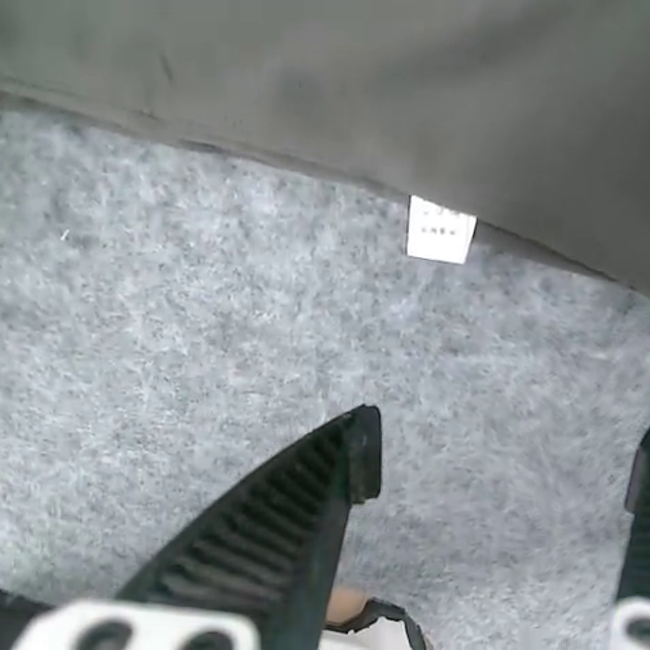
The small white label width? 0.016 meters
